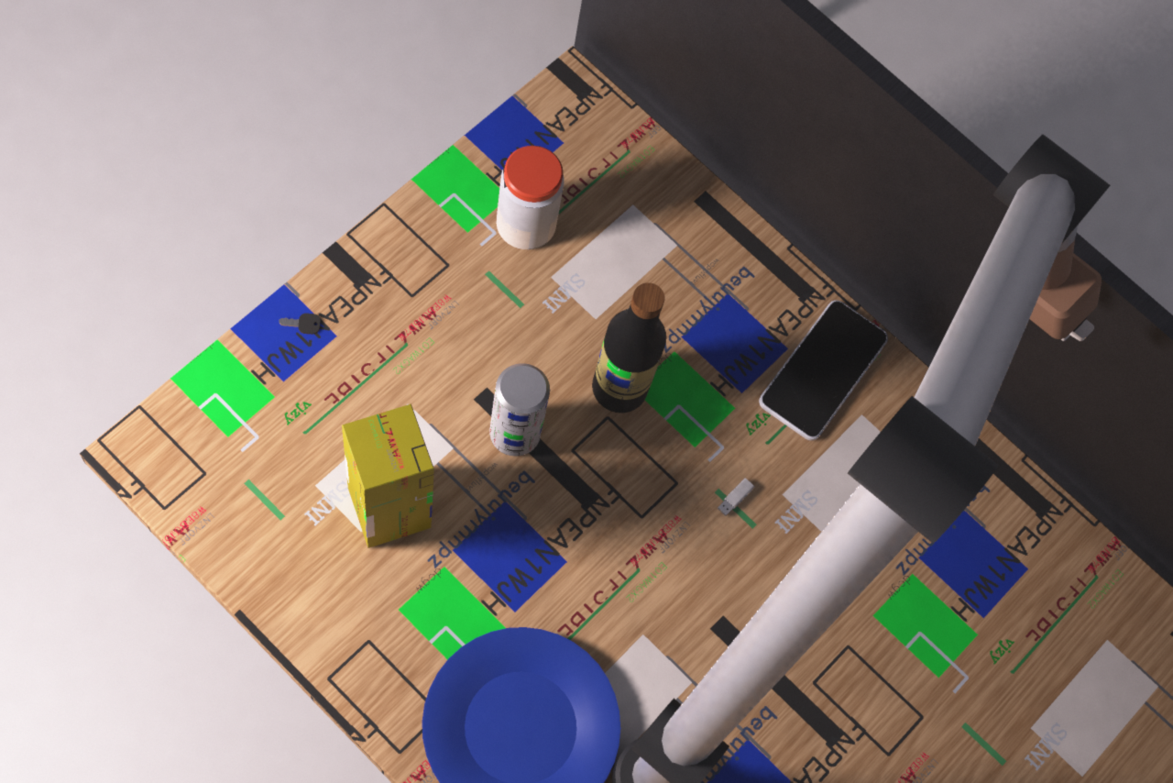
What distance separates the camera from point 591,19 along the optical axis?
1.934 meters

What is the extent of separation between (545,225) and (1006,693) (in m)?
0.678

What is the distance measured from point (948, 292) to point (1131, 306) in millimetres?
244

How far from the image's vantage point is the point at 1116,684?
1759 mm

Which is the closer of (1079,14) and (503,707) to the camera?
(503,707)

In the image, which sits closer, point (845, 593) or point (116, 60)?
point (845, 593)

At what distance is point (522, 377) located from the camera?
167.1 centimetres

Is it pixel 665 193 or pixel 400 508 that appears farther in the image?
pixel 665 193

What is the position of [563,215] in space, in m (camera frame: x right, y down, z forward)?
(-0.026, -0.194, 1.890)

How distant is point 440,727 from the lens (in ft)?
5.452

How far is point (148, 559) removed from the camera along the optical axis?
2.508 m

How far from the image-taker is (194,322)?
2.648 metres

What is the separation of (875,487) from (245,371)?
958 millimetres

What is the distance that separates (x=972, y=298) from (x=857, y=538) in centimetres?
19.2

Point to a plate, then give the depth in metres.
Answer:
(520, 712), 1.684 metres

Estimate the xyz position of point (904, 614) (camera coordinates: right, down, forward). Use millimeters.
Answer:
(326, 229, 1763)

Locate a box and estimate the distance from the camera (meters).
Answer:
[389,475], 1.562 meters

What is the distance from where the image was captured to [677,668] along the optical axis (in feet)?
5.641

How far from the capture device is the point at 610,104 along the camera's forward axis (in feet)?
6.385
